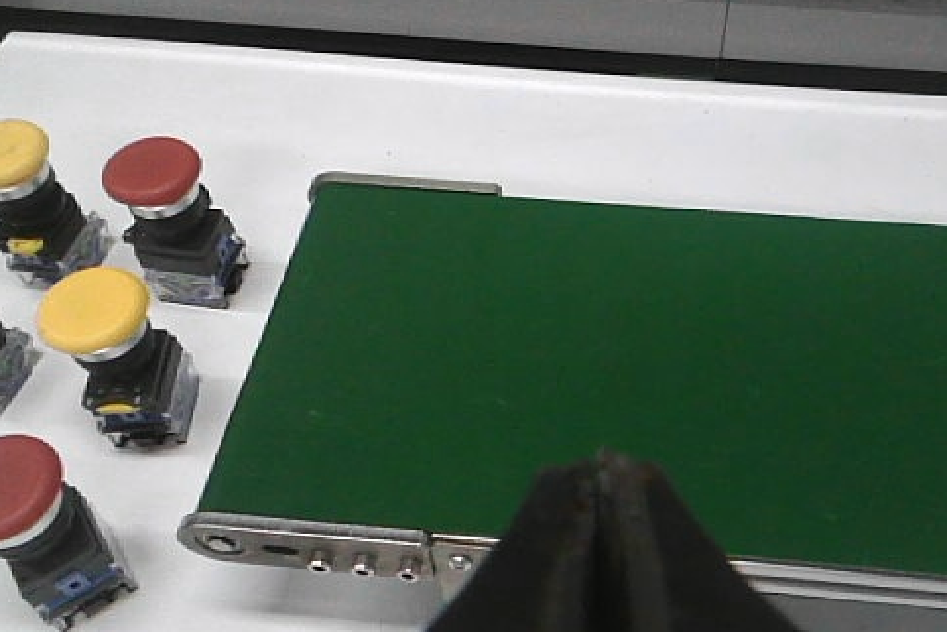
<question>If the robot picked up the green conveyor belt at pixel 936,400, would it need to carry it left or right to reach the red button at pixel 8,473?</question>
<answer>Left.</answer>
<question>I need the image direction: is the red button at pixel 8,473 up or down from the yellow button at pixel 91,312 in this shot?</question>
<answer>Down.</answer>
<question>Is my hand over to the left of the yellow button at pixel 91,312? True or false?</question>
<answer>False.</answer>
